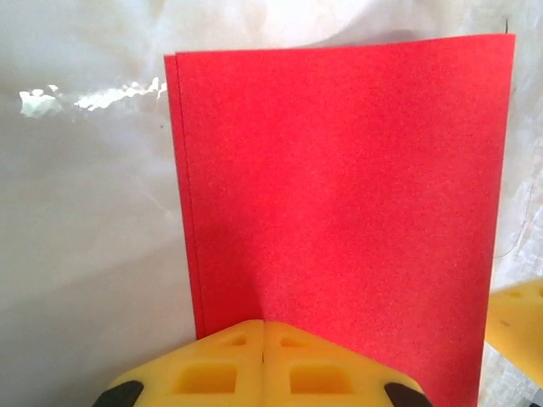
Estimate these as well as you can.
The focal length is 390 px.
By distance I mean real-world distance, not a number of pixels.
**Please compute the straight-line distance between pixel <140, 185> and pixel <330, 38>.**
approx. 0.052 meters

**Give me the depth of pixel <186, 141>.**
approx. 0.067 meters

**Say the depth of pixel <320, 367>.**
approx. 0.072 meters

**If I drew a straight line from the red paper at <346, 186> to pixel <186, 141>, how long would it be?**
approx. 0.040 meters

